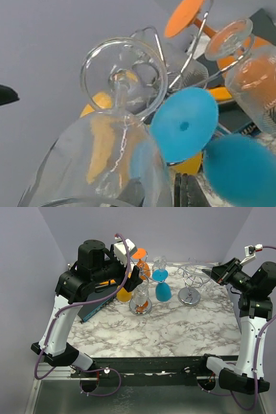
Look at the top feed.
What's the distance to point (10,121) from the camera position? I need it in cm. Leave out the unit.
90.1
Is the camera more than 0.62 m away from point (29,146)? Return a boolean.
true
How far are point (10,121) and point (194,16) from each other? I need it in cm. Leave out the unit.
60.7
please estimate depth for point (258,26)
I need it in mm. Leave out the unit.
830
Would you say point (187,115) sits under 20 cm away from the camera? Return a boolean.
false
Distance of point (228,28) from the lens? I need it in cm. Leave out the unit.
38.2
